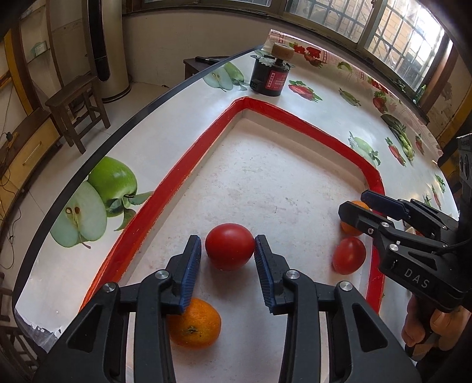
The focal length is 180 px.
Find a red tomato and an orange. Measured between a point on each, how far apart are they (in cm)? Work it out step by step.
Red tomato: pixel (229, 246), depth ~ 10.6 cm
Orange: pixel (195, 323), depth ~ 7.9 cm
Difference across the image ~ 4.2 cm
Depth difference = 10.6 - 7.9 = 2.7 cm
Distance = sqrt(difference across the image**2 + depth difference**2) = sqrt(4.2**2 + 2.7**2) = 5.0 cm
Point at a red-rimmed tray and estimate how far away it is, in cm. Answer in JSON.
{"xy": [183, 173], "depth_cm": 13.9}
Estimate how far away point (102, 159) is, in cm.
13.0
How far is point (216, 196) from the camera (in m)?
0.154
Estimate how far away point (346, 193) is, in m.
0.181
